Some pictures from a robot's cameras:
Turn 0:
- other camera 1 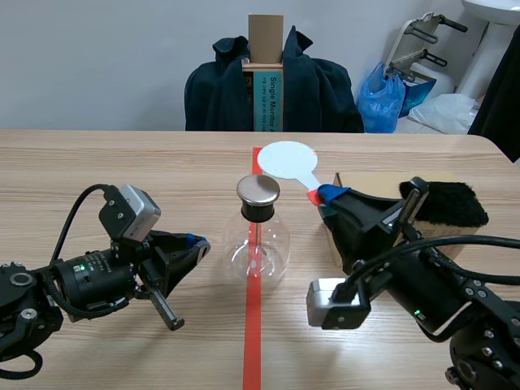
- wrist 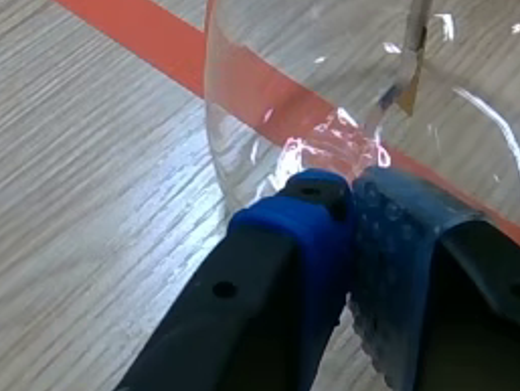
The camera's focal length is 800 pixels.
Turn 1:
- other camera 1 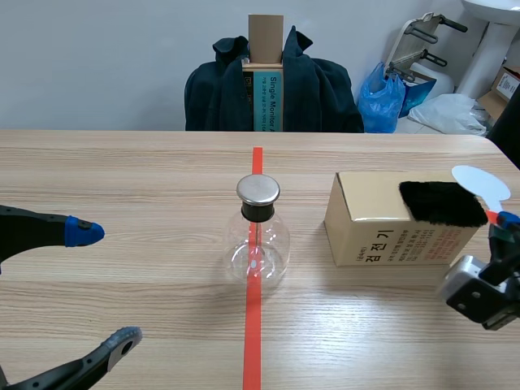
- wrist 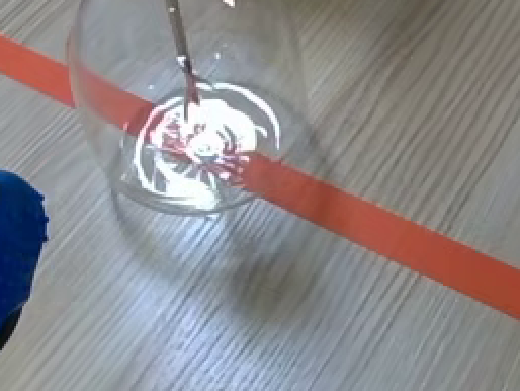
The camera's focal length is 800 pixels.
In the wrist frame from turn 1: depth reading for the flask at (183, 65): 29 cm
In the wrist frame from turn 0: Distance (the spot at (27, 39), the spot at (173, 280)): 10 cm
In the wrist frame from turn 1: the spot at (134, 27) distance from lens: 28 cm
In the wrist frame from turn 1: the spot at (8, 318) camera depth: 11 cm
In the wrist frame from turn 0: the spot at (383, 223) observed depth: 13 cm
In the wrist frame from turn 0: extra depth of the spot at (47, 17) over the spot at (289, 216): 13 cm
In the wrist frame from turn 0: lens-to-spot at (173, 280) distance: 20 cm
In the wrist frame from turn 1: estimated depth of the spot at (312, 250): 32 cm
